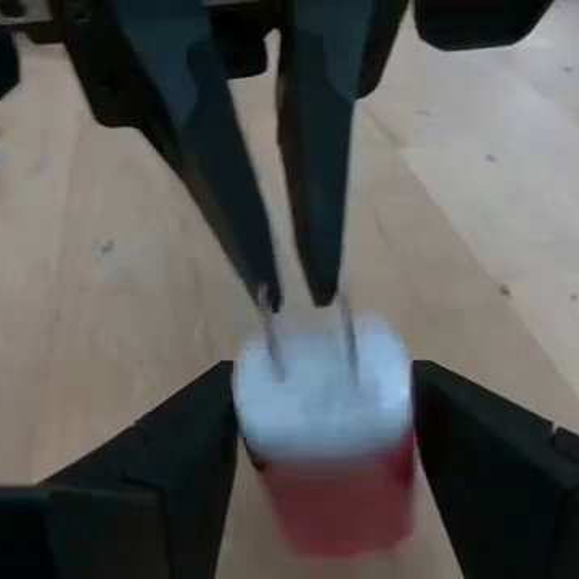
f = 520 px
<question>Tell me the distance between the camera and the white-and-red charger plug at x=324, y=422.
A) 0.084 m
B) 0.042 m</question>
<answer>A)</answer>
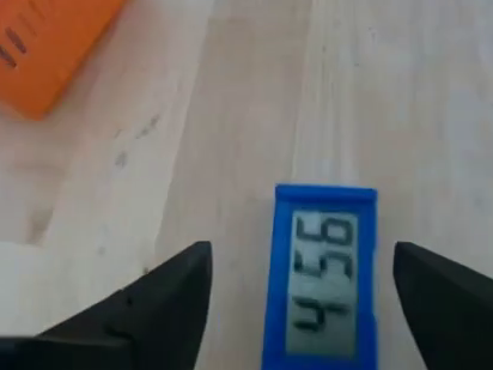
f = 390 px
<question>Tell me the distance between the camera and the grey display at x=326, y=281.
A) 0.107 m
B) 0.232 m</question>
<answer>A)</answer>
